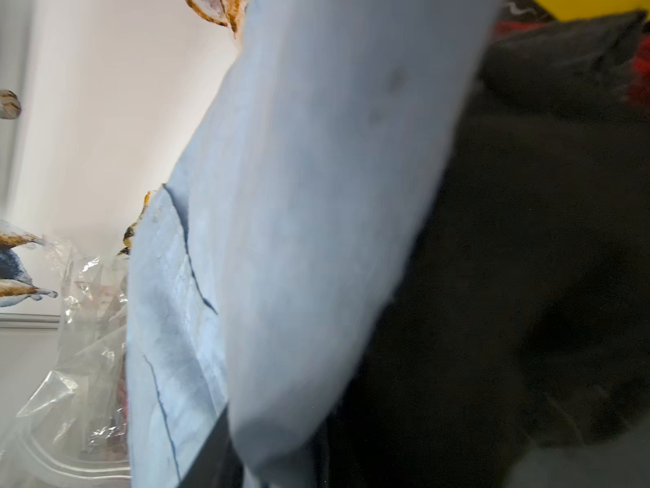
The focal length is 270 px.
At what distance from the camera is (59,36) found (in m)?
0.334

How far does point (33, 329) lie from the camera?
673mm

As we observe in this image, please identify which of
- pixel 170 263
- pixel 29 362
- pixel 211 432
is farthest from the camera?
pixel 29 362

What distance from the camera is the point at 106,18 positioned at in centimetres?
34.3

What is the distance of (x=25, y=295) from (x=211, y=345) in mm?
906

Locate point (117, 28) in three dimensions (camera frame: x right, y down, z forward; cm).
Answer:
(-29.6, -28.7, 35.5)

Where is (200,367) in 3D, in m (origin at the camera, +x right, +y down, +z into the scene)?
(-0.055, 0.050, 0.112)

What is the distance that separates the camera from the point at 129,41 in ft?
1.218

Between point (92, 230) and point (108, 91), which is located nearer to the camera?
point (108, 91)

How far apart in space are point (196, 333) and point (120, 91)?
0.485 meters

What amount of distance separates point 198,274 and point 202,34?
1.446ft

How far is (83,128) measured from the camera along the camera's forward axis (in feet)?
1.378

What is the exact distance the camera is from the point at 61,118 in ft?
1.309

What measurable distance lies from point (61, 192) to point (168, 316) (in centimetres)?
58.6

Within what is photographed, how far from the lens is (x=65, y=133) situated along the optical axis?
1.359 feet

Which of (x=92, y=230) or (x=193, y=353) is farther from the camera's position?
(x=92, y=230)

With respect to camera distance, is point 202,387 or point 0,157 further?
point 0,157

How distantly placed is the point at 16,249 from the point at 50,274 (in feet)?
0.336

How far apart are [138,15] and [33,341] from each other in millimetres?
847

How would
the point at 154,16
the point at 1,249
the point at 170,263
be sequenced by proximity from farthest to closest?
1. the point at 1,249
2. the point at 154,16
3. the point at 170,263

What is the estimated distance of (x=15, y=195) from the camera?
17.61 inches

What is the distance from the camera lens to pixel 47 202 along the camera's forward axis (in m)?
0.482

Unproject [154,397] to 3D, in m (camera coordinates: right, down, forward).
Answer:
(-0.078, 0.066, 0.115)
